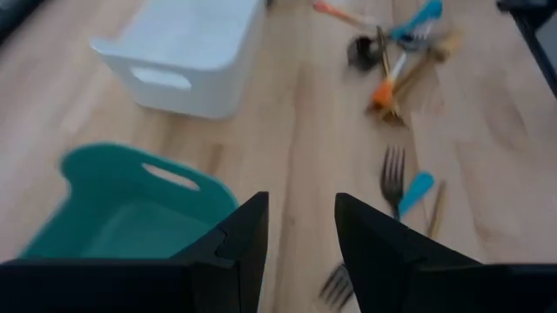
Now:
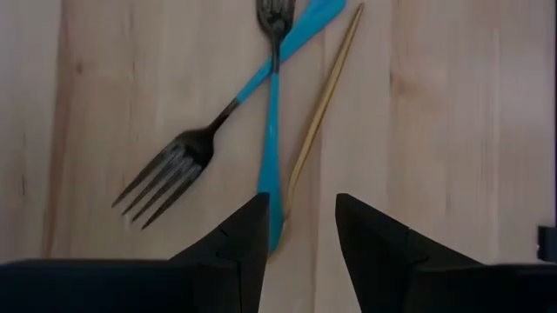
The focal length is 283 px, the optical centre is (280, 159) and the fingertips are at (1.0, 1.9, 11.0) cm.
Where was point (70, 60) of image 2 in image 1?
[287, 217]
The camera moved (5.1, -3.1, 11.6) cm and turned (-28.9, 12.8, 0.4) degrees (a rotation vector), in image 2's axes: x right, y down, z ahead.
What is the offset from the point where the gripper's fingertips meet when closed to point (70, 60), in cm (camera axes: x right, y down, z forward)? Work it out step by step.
Match in image 1: (287, 217)
Lens distortion: small
Without the rotation = (287, 217) rotated by (28.9, -12.8, -0.4) degrees = (221, 70)
Shift in x = 221 - 70 = 151 px
Pixels from centre = 221 - 280 = -59 px
Depth = (focal length * move right - pixels from centre * move ahead) / shift = (283 * 5.1 - (-59) * 11.6) / 151 = (1443.3 - (-684.4)) / 151 = 2127.7 / 151 = 14.1 cm
Right of the camera ≈ -10.6 cm
Down from the camera ≈ -5.0 cm
Offset = (right, down, depth) - fingertips = (-10.6, -5.0, 14.1) - (1.0, 1.9, 11.0) = (-11.6, -6.9, 3.1) cm
Is that point where the fingertips would close? no
